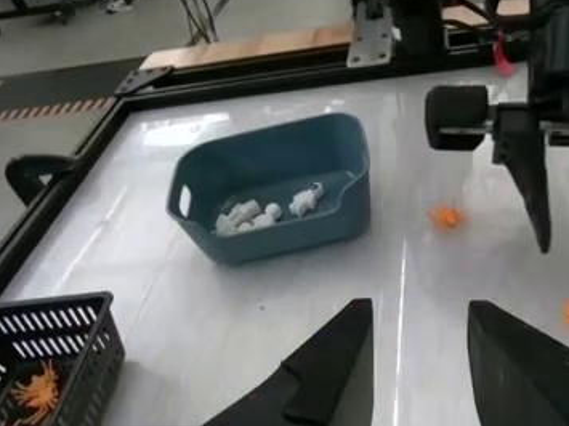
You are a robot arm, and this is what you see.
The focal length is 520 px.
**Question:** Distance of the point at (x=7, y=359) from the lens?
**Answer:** 15.6 inches

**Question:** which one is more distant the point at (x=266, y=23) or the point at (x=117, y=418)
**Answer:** The point at (x=266, y=23)

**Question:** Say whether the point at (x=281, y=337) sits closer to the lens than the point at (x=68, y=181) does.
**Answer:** Yes

